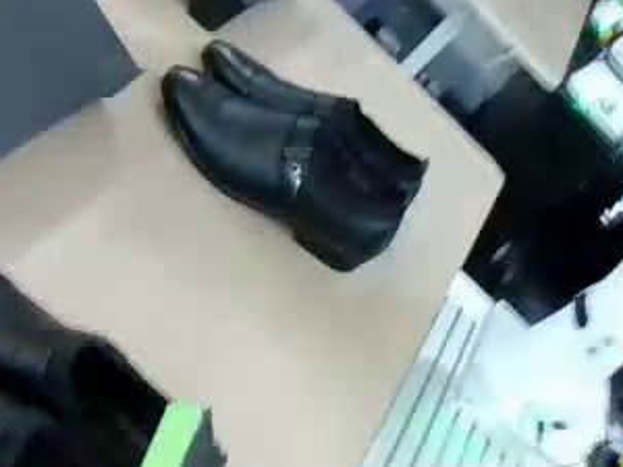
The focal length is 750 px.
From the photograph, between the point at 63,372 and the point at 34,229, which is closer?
the point at 63,372

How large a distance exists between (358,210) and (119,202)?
8.52 inches

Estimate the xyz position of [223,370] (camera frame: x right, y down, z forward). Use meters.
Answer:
(-0.073, 0.110, 0.599)

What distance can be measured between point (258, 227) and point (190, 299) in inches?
4.88

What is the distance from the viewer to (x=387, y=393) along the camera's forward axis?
68.8 centimetres

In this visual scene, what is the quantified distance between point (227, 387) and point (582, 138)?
142.9 centimetres

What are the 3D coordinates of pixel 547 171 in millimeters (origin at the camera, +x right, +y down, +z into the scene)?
(599, -159, 1852)

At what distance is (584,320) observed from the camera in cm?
88.8

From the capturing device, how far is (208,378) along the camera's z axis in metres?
0.586

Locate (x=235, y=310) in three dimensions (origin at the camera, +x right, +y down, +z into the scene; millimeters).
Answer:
(-66, 65, 640)

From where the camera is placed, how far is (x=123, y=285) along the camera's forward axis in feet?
1.923

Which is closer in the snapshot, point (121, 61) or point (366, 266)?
point (121, 61)

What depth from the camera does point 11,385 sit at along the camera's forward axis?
41.6cm

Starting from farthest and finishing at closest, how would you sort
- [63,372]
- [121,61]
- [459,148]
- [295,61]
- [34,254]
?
[459,148] → [295,61] → [121,61] → [34,254] → [63,372]

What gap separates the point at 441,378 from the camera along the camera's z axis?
0.947 meters

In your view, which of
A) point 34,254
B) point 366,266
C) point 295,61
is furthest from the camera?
point 295,61

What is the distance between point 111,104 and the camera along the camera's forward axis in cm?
68.5

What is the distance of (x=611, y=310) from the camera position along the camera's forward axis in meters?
0.850

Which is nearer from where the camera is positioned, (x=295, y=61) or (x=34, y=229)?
(x=34, y=229)

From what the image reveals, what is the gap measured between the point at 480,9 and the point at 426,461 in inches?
47.74

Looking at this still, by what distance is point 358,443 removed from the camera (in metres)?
0.635

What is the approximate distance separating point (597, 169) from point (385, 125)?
107.4cm

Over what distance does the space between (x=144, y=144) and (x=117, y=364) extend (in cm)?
29.2
